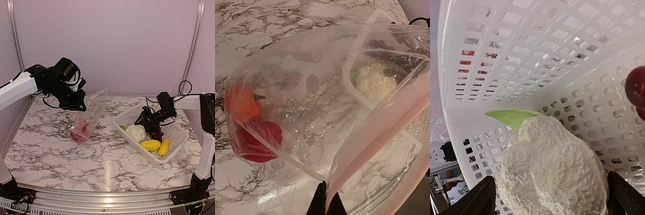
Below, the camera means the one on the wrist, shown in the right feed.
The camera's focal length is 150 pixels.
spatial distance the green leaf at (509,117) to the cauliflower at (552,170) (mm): 68
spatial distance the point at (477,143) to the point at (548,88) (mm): 102
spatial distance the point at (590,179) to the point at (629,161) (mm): 49
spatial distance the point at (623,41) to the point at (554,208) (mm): 115
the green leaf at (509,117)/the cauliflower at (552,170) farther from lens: green leaf
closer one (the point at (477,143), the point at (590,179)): point at (590,179)
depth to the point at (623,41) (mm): 87
